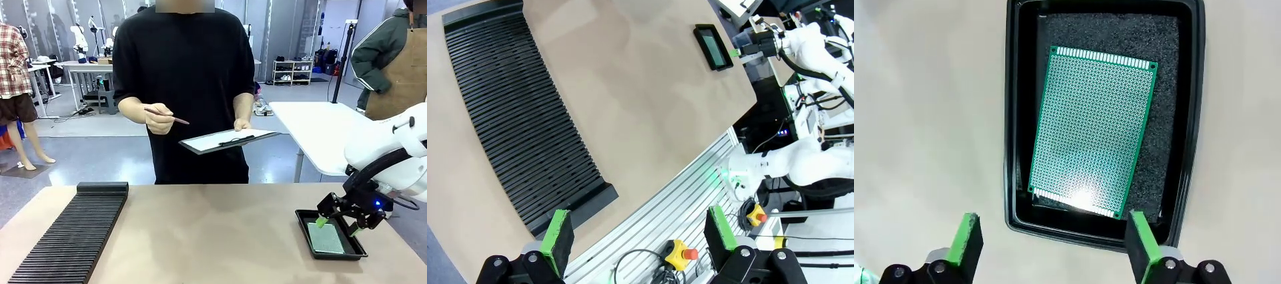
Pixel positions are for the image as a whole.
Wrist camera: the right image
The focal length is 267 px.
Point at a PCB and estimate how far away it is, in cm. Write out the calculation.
Pixel: (1095, 130)
Edges: (1073, 206), (1104, 53)
Size in the image = √((1104 − 1073)² + (206 − 53)²) = 156 px
Actual size ≈ 12.2 cm
Distance = focal length × actual size ÷ size in the image = 267 × 12.2 ÷ 156 = 20.9 cm
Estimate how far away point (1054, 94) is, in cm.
20.1
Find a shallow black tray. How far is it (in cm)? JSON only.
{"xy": [1015, 108], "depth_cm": 19.5}
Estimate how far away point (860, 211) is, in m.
0.35
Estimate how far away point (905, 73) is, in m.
0.26
